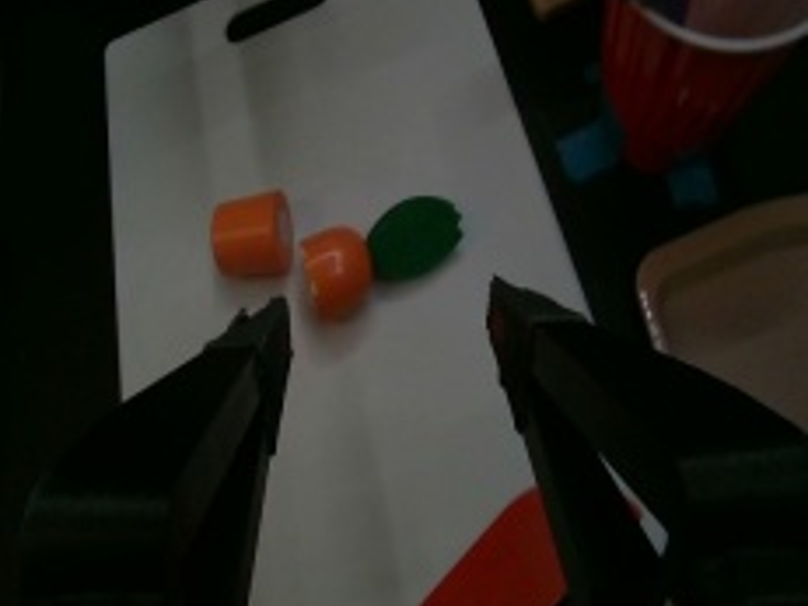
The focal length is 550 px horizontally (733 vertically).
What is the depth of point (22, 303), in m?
0.369
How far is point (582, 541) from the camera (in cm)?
10.5
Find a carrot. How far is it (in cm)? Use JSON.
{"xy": [327, 250], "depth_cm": 30.3}
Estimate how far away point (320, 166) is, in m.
0.364
